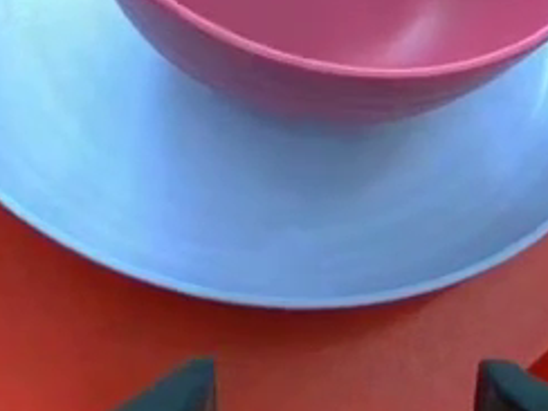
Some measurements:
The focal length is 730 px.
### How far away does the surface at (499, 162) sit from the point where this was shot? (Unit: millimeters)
236 millimeters

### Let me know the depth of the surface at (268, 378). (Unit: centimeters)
22 centimeters

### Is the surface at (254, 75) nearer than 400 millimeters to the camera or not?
Yes

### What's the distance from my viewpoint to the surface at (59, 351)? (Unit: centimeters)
22 centimeters

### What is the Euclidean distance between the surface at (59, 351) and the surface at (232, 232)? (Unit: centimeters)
6 centimeters

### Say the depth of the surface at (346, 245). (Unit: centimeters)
22 centimeters

